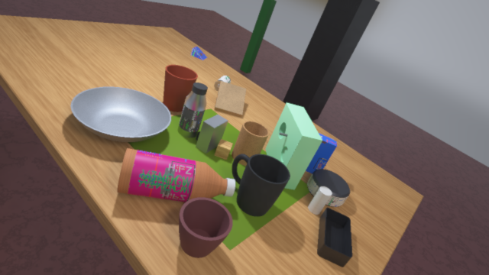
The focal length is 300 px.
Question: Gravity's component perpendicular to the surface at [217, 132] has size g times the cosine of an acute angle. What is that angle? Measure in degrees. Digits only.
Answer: 89

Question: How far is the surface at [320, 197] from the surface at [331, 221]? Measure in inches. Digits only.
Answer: 2.3

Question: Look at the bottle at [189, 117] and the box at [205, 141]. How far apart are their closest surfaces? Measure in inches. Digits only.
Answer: 0.9

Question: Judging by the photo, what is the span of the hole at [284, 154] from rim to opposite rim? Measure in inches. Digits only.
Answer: 1.3

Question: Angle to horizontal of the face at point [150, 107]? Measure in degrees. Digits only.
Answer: 49

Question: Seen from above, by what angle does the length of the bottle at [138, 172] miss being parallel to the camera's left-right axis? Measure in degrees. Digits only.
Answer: 8

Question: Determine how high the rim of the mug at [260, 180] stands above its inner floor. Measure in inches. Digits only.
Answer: 3.2

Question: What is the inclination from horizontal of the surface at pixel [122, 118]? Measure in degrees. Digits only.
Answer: 1

